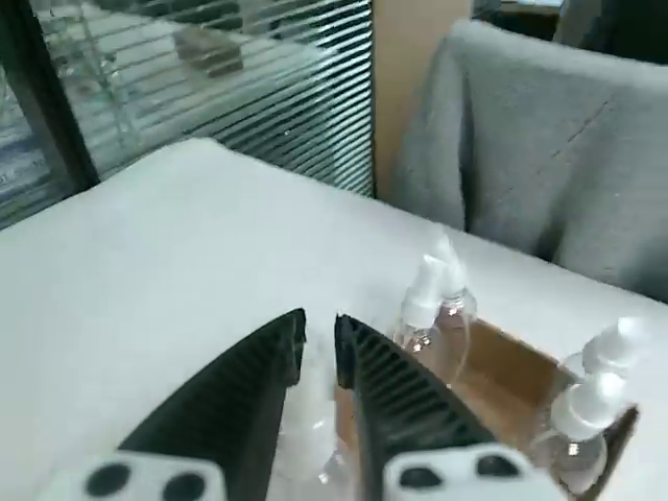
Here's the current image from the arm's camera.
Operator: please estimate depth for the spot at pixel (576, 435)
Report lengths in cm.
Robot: About 22.9 cm
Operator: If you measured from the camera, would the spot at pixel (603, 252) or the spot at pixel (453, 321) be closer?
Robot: The spot at pixel (453, 321)
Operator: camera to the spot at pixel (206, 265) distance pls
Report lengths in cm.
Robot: About 49.4 cm
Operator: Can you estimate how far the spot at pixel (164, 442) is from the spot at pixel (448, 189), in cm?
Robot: About 45.2 cm
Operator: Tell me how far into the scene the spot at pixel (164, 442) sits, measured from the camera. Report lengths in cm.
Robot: About 8.2 cm
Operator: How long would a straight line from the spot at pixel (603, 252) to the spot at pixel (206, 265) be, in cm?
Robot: About 38.7 cm
